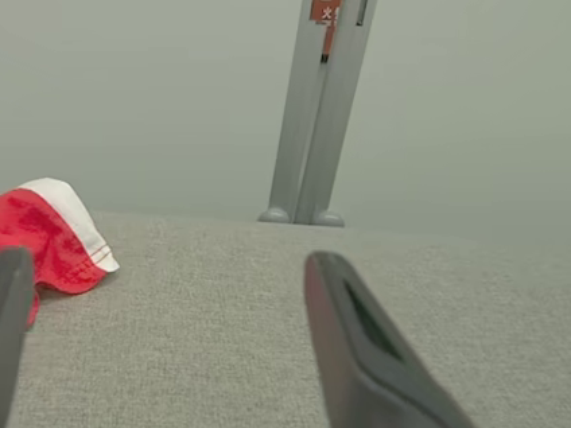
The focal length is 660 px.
In camera coordinates, the point at x=138, y=86 has a depth of 71.6 centimeters.
In this image, the depth of the point at x=63, y=411 is roughly 26.9 centimeters.
The camera depth at the point at x=437, y=88 is 79.1 centimeters.
